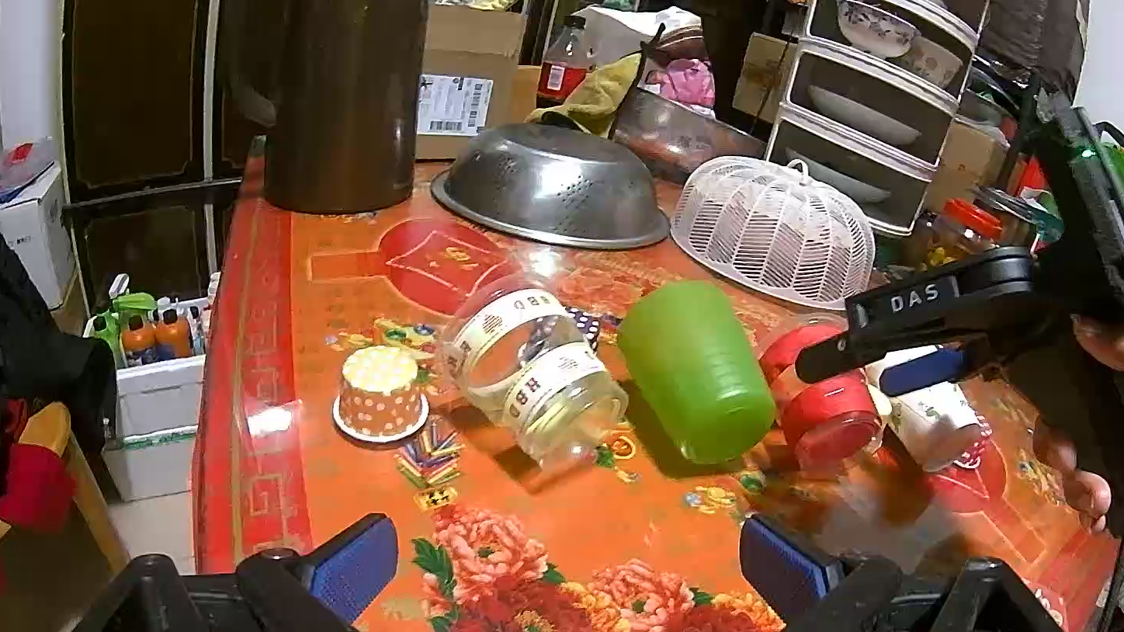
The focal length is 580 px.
Edge to edge, the green cup spans 0.06 metres.
The green cup has a depth from the camera of 0.29 metres.
Lengthwise, the green cup comes in at around 0.10 metres.
